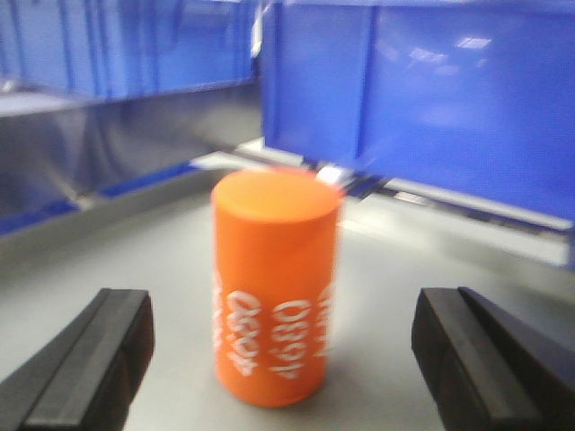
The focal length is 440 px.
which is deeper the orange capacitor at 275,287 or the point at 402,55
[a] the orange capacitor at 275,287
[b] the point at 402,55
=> [b] the point at 402,55
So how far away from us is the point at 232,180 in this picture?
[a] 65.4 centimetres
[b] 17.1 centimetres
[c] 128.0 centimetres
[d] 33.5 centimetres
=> [b] 17.1 centimetres
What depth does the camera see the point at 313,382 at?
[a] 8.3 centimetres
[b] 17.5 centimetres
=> [b] 17.5 centimetres
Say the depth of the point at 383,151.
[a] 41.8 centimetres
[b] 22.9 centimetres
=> [a] 41.8 centimetres
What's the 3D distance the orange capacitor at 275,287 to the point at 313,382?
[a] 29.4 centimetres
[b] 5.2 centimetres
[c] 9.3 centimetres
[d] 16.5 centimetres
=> [b] 5.2 centimetres
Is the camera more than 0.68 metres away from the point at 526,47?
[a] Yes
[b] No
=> [b] No
